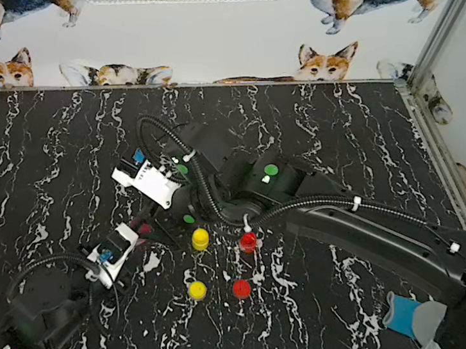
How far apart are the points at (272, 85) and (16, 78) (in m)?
0.68
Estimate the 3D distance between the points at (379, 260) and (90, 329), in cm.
56.3
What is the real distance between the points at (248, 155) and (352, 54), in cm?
39.6
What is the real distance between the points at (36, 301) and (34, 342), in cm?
6.0
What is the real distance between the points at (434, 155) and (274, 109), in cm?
38.4
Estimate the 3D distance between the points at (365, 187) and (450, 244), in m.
0.61
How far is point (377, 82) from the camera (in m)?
1.27
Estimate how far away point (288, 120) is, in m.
1.18
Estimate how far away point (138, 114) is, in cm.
118.5
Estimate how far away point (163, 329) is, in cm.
85.2
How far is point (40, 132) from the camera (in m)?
1.16
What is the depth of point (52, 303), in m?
0.57
